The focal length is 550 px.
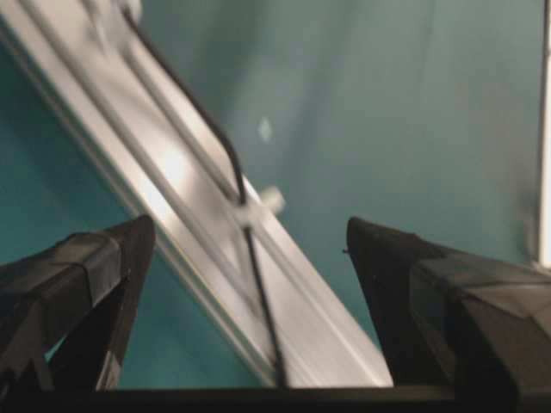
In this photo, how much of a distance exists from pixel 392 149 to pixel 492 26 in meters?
0.198

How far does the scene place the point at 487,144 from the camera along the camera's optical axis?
458mm

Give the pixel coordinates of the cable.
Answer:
[263,293]

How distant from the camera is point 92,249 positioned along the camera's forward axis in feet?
0.377

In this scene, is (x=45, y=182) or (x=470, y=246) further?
(x=470, y=246)

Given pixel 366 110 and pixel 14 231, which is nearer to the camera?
pixel 14 231

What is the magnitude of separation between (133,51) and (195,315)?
152 millimetres

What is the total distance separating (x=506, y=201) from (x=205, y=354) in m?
0.285

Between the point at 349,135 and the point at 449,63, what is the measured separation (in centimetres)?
13.9

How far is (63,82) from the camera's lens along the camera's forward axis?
28.4 cm

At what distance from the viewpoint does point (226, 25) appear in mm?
374

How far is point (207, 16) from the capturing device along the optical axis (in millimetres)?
369

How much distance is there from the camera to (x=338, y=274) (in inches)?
14.04

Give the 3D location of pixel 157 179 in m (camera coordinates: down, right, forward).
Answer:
(-0.013, -0.058, 0.294)

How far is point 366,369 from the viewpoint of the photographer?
0.322 meters

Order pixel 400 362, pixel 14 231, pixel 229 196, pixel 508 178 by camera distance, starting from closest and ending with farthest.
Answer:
pixel 400 362 < pixel 14 231 < pixel 229 196 < pixel 508 178

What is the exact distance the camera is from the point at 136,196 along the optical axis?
28.6 centimetres

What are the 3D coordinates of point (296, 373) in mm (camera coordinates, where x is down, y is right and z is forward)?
(94, 17, 302)
